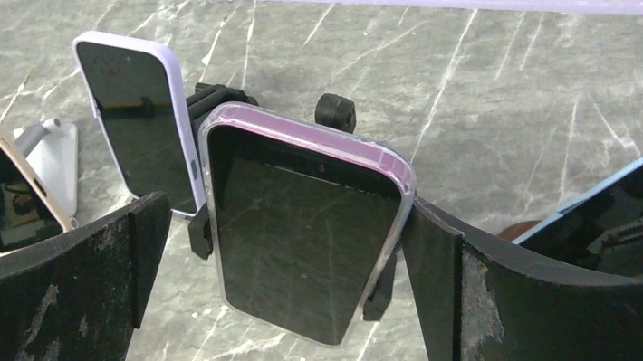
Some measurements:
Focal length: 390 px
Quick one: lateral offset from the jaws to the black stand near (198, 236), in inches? Left by 1.6 in.
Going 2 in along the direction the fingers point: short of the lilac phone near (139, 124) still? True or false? True.
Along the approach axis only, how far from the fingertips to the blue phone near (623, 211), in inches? About 1.0 in.
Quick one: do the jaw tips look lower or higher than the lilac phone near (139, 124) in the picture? Lower.
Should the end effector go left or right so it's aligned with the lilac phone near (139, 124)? Left.
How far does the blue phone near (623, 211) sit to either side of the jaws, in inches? Right by 6.8 in.
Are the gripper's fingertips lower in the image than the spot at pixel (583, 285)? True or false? False.
